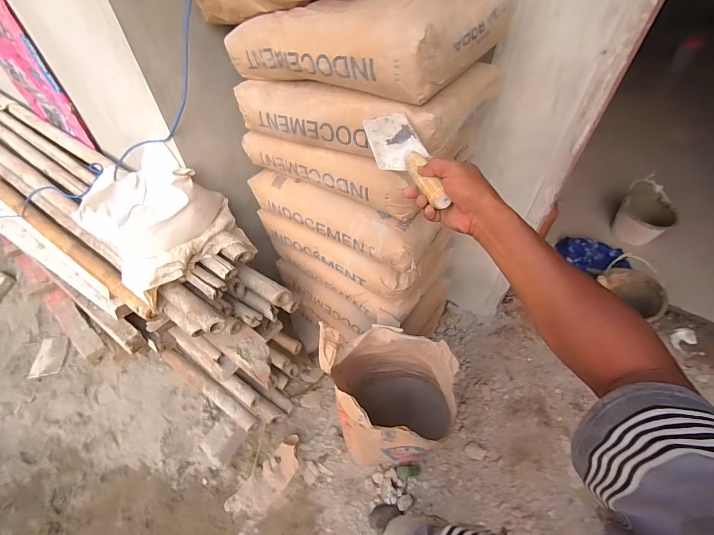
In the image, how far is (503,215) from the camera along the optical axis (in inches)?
15.55

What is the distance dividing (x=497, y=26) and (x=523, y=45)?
20.2 cm

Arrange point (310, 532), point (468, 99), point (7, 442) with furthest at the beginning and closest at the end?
point (7, 442) > point (310, 532) > point (468, 99)

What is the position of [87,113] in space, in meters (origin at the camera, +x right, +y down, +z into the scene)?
(-0.991, -0.567, 1.228)

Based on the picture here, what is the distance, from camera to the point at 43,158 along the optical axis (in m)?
1.343

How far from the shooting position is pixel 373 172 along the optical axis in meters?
0.750

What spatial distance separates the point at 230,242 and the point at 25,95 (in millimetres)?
1331

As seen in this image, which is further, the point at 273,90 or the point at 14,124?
the point at 14,124

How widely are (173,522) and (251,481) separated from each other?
0.300 meters

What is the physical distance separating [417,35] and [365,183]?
0.310 meters

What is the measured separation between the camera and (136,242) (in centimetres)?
87.6

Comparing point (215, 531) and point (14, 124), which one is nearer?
point (215, 531)

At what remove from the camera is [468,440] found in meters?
1.269

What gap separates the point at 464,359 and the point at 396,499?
0.602m

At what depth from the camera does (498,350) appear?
1483mm

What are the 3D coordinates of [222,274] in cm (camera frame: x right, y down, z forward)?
(-38.1, 1.9, 94.4)

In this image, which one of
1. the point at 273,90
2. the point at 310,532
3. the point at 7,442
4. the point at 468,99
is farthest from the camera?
the point at 7,442

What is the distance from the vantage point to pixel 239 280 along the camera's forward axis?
1.054 metres

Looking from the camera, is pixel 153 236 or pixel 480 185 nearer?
pixel 480 185

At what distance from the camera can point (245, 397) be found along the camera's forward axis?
3.590 ft

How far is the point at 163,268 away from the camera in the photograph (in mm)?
868

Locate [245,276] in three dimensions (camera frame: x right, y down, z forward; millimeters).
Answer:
(-352, 27, 1051)

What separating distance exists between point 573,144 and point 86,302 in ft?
5.602
